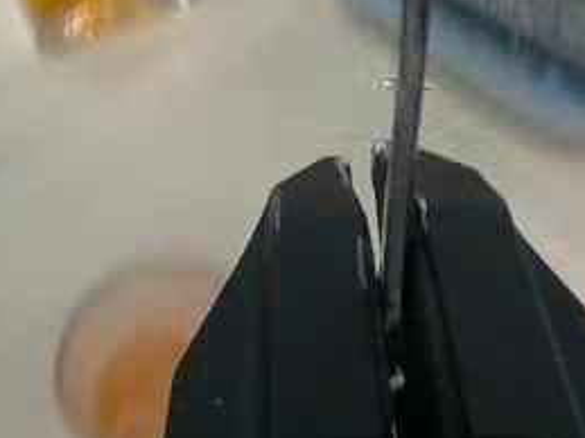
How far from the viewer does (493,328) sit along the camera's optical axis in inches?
2.67

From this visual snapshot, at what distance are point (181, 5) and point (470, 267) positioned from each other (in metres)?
0.431

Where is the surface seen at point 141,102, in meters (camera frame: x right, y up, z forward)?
(-0.078, 0.060, 0.453)

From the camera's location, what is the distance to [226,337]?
0.071 meters

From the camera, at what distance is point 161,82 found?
46.1 centimetres

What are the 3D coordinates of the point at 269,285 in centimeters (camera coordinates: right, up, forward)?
(-0.2, -0.5, 7.2)

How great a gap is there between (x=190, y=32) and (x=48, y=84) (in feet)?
0.266

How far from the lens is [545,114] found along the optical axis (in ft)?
1.336

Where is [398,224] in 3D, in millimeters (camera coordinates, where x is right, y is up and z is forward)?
(9, 0, 77)

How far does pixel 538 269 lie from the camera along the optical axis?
0.242 ft

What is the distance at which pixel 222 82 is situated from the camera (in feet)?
1.511

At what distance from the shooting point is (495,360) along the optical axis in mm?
66

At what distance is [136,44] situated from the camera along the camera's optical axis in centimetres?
47.3

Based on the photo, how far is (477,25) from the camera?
0.430m

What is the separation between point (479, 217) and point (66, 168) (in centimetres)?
37.6

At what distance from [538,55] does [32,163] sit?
0.818 ft
